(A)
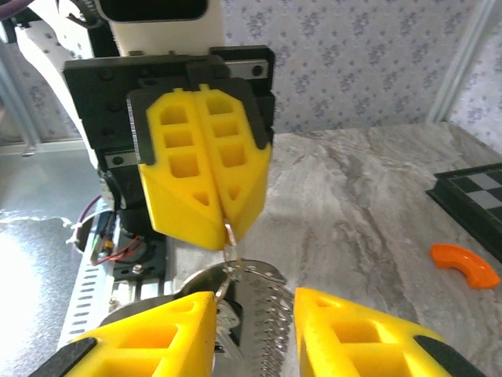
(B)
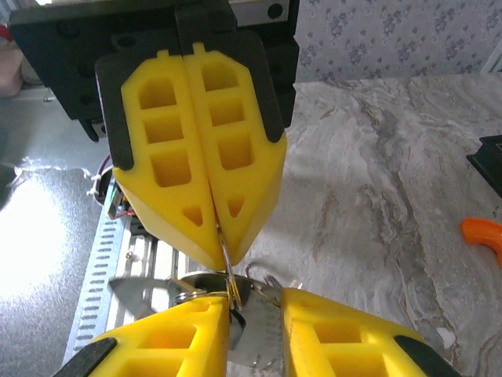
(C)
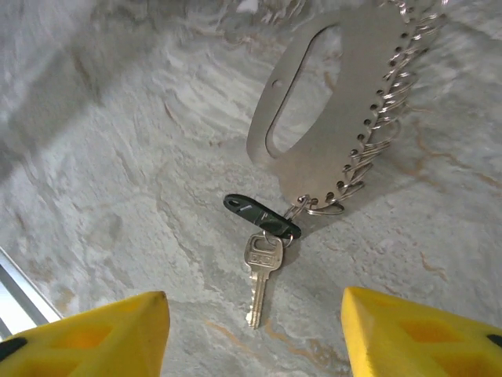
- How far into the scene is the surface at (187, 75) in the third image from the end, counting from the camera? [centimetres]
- 13.6 cm
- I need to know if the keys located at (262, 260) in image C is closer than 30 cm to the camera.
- yes
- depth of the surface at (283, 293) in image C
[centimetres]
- 17.1 cm
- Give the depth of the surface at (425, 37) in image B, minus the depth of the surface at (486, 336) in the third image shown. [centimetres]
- 61.3 cm
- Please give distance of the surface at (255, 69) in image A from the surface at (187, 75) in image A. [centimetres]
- 4.3 cm
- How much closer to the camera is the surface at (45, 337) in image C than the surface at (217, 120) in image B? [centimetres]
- 3.0 cm
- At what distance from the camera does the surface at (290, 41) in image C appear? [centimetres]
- 22.4 cm
